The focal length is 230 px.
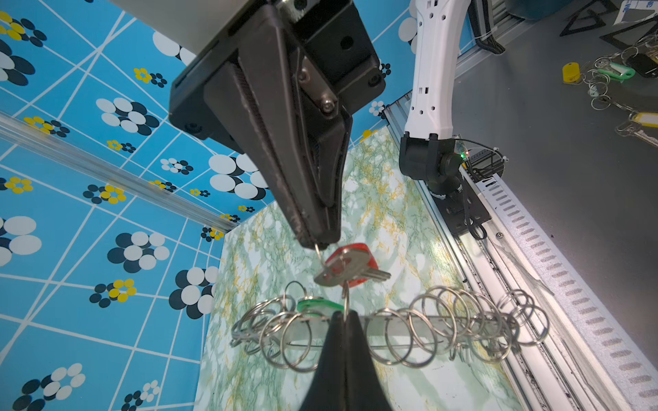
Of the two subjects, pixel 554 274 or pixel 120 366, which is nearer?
pixel 554 274

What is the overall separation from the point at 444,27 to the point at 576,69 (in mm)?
326

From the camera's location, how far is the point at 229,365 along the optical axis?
22.37 inches

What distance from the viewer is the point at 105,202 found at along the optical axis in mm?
637

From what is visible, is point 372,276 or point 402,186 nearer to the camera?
point 372,276

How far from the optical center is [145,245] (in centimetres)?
67.2

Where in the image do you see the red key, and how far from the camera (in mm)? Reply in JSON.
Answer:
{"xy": [338, 272], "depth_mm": 98}

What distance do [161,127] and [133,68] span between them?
0.465 feet

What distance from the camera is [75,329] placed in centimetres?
49.6

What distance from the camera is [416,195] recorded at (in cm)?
50.0

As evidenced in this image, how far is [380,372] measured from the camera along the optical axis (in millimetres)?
383

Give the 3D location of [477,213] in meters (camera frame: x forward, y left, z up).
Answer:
(0.406, -0.236, -0.038)

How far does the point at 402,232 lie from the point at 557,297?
240 mm

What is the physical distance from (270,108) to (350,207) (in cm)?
50.8

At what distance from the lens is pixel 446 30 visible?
0.308 meters

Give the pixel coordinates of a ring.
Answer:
(344, 294)

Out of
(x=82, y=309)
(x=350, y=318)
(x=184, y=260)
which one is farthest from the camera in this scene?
(x=184, y=260)

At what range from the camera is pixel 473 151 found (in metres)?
0.473

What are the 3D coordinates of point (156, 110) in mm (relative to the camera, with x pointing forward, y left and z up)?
(582, 475, 191)
